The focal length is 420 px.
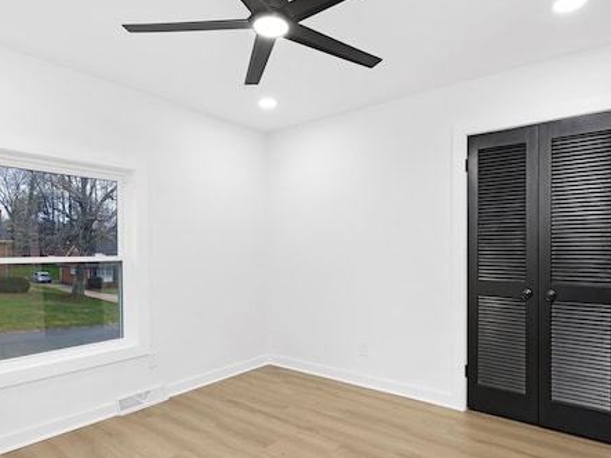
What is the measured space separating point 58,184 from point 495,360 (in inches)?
144

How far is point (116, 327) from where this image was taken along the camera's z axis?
362 cm

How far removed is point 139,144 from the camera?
3.66 meters

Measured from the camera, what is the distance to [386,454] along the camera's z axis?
2.62 meters

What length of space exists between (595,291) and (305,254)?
102 inches

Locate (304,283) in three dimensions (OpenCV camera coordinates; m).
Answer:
(-0.01, 0.59, 4.50)

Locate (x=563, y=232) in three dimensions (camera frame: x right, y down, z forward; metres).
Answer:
(1.79, 0.03, 2.90)

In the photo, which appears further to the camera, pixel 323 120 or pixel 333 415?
pixel 323 120

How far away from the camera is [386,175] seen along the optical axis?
3890 millimetres

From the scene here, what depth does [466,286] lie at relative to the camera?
3351mm

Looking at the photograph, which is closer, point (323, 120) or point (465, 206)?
point (465, 206)

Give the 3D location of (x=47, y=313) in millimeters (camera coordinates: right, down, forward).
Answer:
(-1952, 649, 3205)

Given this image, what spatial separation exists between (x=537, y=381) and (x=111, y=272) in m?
3.46

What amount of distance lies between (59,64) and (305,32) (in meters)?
2.04

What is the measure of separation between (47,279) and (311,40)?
2602 millimetres

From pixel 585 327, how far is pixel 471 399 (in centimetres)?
103

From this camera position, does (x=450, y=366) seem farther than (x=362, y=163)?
No

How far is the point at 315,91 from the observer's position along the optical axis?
145 inches

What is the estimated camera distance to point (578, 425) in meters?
2.77

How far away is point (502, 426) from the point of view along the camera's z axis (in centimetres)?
297

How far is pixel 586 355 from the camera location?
9.10 ft
